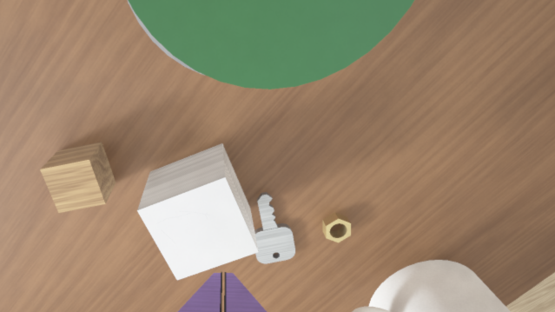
the nut left/right of gripper = right
the block @ <198, 213> ahead of fingertips along the tool axis = 0.018 metres
the block @ <79, 177> side-to-side offset from the jaws = 0.063 metres to the left
fingertips to the key = 0.061 metres
the block @ <198, 213> left-right relation to gripper = left
